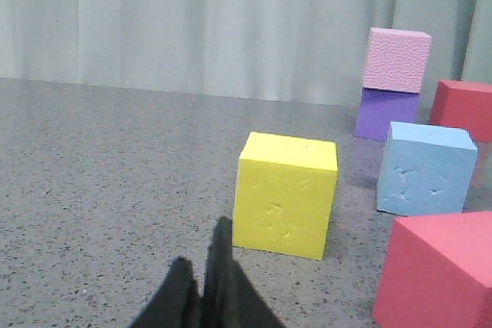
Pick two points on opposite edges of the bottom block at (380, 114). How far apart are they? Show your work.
Real span: about 6.2 cm
Endpoints: (359, 111), (416, 119)
Span in pixels = sqrt((416 - 359)^2 + (119 - 111)^2) = 58 px
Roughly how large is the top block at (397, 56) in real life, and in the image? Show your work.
Real span: about 6.2 cm
Endpoints: (394, 89), (400, 30)
Span in pixels = sqrt((400 - 394)^2 + (89 - 30)^2) = 59 px
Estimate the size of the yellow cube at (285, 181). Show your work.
Real span: about 7.9 cm
Endpoints: (274, 251), (293, 138)
Span in pixels = sqrt((293 - 274)^2 + (251 - 138)^2) = 115 px
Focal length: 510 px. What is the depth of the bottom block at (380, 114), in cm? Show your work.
Depth = focal length * real span / span in pixels = 510 * 6.2 / 58 = 54.5 cm
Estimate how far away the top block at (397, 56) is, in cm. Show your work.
Depth = focal length * real span / span in pixels = 510 * 6.2 / 59 = 53.6 cm
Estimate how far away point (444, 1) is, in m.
0.694
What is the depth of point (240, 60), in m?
0.742
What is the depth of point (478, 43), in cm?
71.1
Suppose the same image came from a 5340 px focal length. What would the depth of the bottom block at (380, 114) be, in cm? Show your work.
Depth = focal length * real span / span in pixels = 5340 * 6.2 / 58 = 570.8 cm
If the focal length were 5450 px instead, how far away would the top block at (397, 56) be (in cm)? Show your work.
Depth = focal length * real span / span in pixels = 5450 * 6.2 / 59 = 572.7 cm
